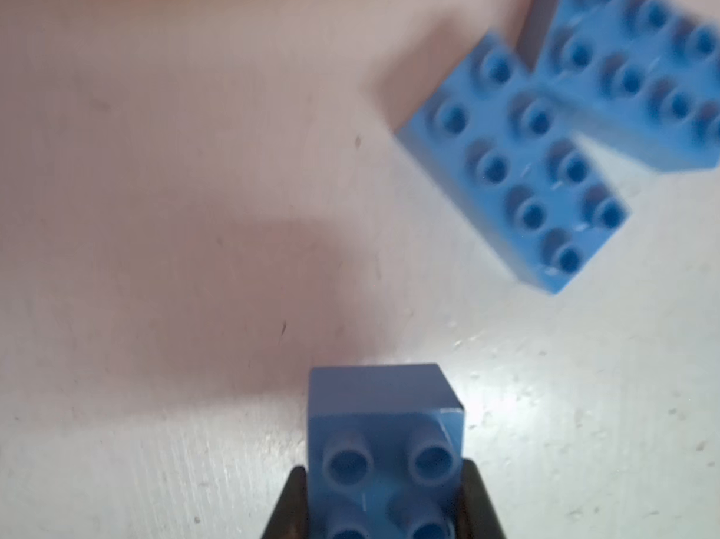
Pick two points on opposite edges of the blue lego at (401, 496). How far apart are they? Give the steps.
Real size ~ 3.0 cm
Endpoints: (308, 496), (456, 496)
Apparent size = 456 - 308 = 148 px
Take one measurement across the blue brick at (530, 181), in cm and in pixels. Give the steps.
Real size ~ 6.2 cm
Endpoints: (444, 82), (593, 254)
Apparent size = sqrt((593 - 444)**2 + (254 - 82)**2) = 228 px
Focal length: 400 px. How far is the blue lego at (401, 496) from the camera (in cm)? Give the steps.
Distance = focal length * real size / apparent size = 400 * 3.0 / 148 = 8.1 cm
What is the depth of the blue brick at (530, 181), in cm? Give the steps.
Distance = focal length * real size / apparent size = 400 * 6.2 / 228 = 10.9 cm
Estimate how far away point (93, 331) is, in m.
0.119
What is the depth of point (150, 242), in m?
0.117
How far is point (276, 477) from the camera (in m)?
0.133
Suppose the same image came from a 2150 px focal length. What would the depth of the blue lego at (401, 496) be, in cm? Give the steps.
Distance = focal length * real size / apparent size = 2150 * 3.0 / 148 = 43.6 cm
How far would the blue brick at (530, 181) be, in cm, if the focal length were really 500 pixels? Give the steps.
Distance = focal length * real size / apparent size = 500 * 6.2 / 228 = 13.6 cm
